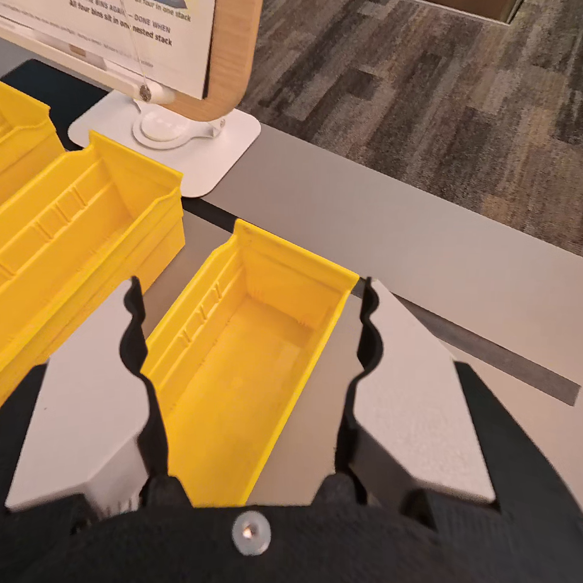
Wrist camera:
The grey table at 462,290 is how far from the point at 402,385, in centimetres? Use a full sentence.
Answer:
The direct distance between the point at 402,385 and the grey table at 462,290 works out to 34 centimetres.
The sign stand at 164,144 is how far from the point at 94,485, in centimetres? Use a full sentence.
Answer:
The direct distance between the point at 94,485 and the sign stand at 164,144 works out to 45 centimetres.
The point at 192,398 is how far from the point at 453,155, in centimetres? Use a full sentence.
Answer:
The direct distance between the point at 453,155 and the point at 192,398 works out to 161 centimetres.
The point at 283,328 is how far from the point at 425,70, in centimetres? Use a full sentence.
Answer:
The direct distance between the point at 425,70 and the point at 283,328 works out to 200 centimetres.
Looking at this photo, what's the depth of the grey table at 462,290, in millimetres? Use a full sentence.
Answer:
The grey table at 462,290 has a depth from the camera of 381 millimetres.
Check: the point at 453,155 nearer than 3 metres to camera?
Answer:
yes
